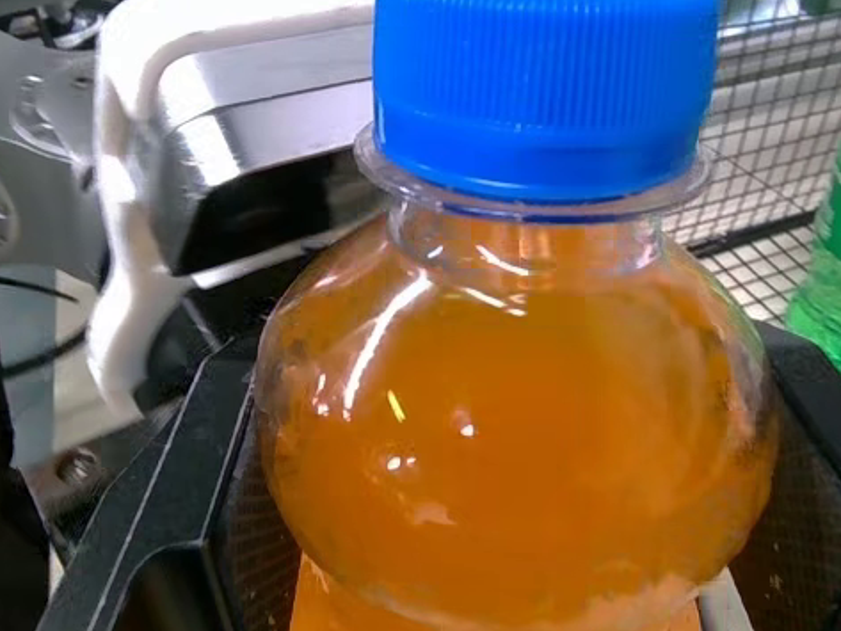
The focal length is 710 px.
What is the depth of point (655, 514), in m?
0.063
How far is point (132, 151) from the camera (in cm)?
9.7
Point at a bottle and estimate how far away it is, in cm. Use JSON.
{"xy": [552, 550], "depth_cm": 6.2}
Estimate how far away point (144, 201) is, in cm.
10.0
